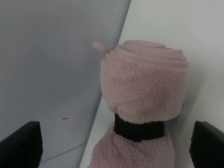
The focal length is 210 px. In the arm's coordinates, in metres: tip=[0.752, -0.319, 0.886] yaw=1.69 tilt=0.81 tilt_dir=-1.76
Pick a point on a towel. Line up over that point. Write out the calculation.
Towel: pixel (143, 87)
Going straight down, the gripper lands at: (217, 95)
Gap right in the picture ~ -0.044 m
Gap up in the picture ~ 0.013 m
Picture right, in the arm's axes = (cos(yaw), sin(yaw)) = (cos(1.69), sin(1.69)) = (-0.119, 0.993)
Picture up, in the arm's axes = (-sin(yaw), cos(yaw)) = (-0.993, -0.119)
Move = gap right * picture right + gap up * picture up = -0.044 * (-0.119, 0.993) + 0.013 * (-0.993, -0.119) = (-0.008, -0.045) m
New position = tip + move = (0.752, -0.319) + (-0.008, -0.045) = (0.744, -0.364) m
Length of the move = sqrt((-0.008)**2 + (-0.045)**2) = 0.046 m
Lined up before the move (within 0.02 m)? 0.046 >= 0.02, so no
